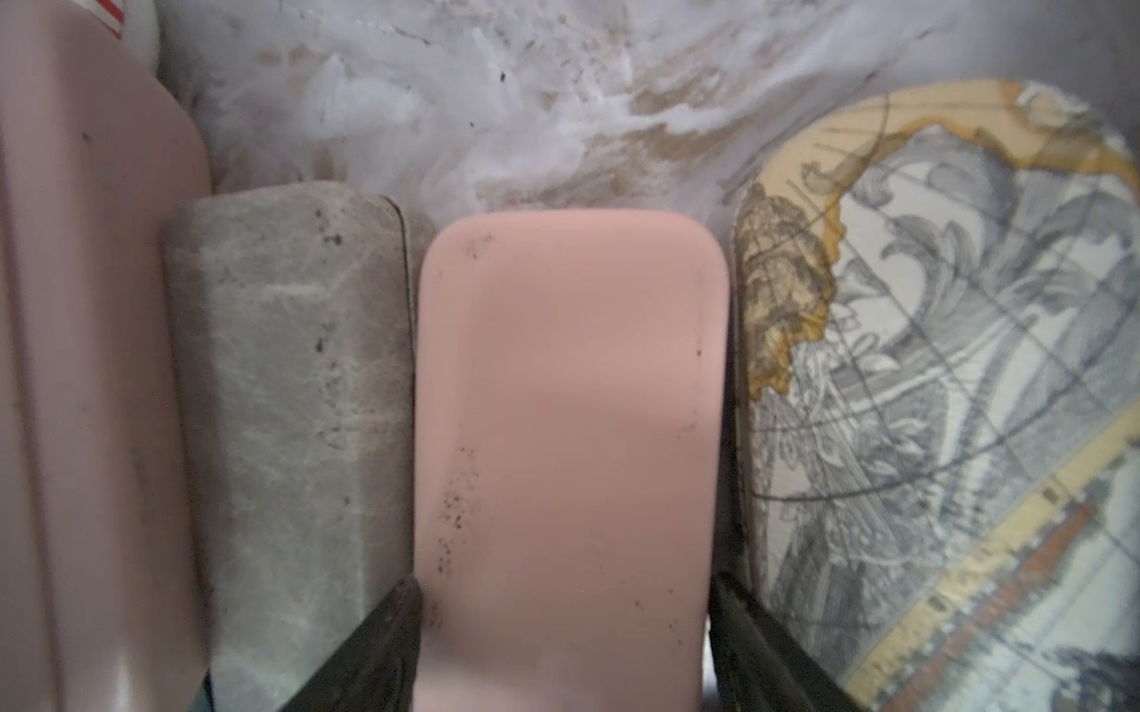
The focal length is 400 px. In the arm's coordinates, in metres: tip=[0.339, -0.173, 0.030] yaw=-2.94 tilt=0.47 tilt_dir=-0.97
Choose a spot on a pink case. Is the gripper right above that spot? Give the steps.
Pink case: pixel (567, 401)
Spot straight below the gripper: (563, 596)
Gap right in the image ≈ 0.003 m
Gap up in the image ≈ 0.044 m
Image right, in the arm's axes = (cos(yaw), sin(yaw)) = (cos(-2.94), sin(-2.94)) = (-0.980, -0.200)
Image up, in the arm's axes = (-sin(yaw), cos(yaw)) = (0.200, -0.980)
Move = gap right × image right + gap up × image up = 0.003 × (-0.980, -0.200) + 0.044 × (0.200, -0.980) = (0.006, -0.044) m
Goal = tip + move = (0.339, -0.173) + (0.006, -0.044) = (0.345, -0.217) m
Distance to move = √(0.006² + (-0.044)²) = 0.044 m
Lined up (within 0.02 m)? 0.044 ≥ 0.02, so no
